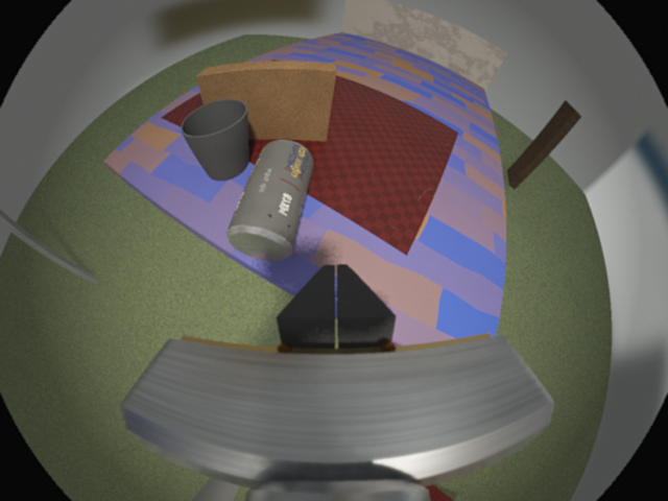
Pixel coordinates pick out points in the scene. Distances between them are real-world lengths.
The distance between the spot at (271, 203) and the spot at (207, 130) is 18 centimeters.
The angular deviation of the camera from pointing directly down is 26°.
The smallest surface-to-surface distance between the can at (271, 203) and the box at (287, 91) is 8 centimeters.
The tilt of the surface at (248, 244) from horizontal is 90°.
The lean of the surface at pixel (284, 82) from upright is 0°.
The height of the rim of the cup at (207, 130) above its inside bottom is 8 centimeters.
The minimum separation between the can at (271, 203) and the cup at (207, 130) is 3 centimeters.
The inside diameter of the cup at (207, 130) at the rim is 8 centimeters.
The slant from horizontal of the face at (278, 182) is 15°.
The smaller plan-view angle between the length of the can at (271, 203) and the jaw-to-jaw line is 83°.
